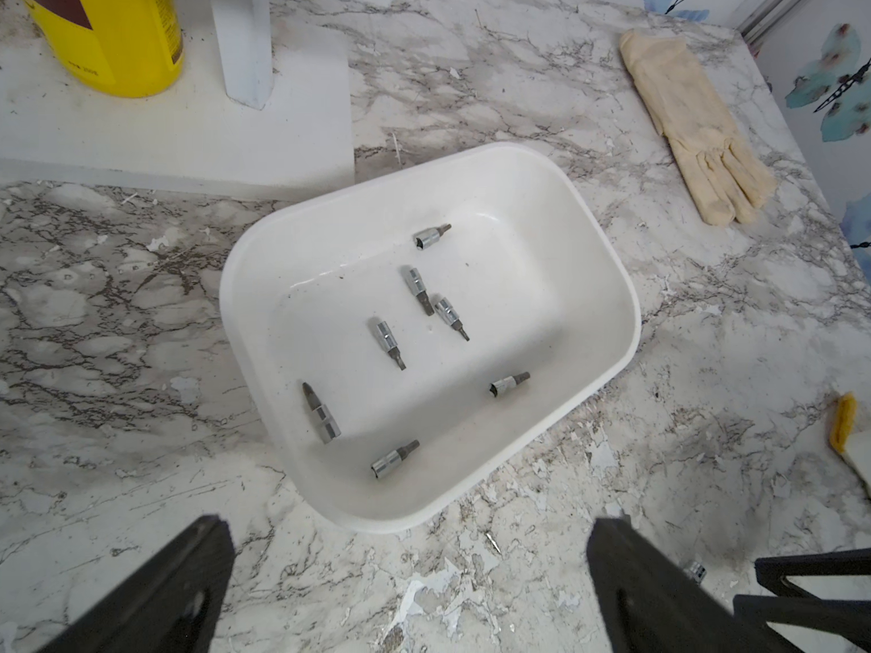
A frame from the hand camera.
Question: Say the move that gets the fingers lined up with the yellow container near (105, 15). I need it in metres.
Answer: Just 0.156 m to the left and 0.130 m up.

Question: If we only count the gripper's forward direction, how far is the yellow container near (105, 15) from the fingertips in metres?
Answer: 0.181 m.

